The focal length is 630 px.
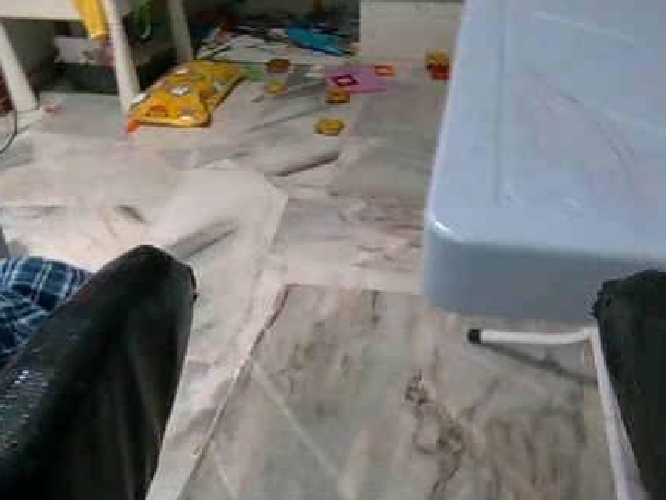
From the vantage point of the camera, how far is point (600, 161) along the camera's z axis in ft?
1.067

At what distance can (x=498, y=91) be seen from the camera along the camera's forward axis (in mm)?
397

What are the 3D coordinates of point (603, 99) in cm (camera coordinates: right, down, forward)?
(16.9, -9.3, 38.6)

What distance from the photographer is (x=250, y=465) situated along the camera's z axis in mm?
1003

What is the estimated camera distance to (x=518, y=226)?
281 mm

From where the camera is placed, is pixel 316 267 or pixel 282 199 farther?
pixel 282 199

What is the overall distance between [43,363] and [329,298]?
1.234 meters

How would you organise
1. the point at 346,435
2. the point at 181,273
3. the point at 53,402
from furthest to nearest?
the point at 346,435 → the point at 181,273 → the point at 53,402

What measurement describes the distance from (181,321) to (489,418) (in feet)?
3.419

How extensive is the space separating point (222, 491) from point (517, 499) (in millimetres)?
457

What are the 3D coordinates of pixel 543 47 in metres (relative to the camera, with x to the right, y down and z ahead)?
(0.156, -0.150, 0.461)

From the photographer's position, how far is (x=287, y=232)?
147.5 cm

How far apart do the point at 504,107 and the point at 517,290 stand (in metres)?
0.135

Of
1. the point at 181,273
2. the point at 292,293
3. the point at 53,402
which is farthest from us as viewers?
the point at 292,293

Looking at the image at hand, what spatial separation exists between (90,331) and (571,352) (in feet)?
3.963

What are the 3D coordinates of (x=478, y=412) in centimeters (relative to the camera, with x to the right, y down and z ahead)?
(25.3, 28.2, 106.6)

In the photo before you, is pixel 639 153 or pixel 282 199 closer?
pixel 639 153

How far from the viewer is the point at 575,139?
344 mm

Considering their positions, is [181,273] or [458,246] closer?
[181,273]

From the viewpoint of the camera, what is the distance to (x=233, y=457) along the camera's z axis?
3.335 ft

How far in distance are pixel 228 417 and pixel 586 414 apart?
0.618 m

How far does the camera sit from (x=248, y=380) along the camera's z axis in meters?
1.138

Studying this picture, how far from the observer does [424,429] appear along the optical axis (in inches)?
41.15
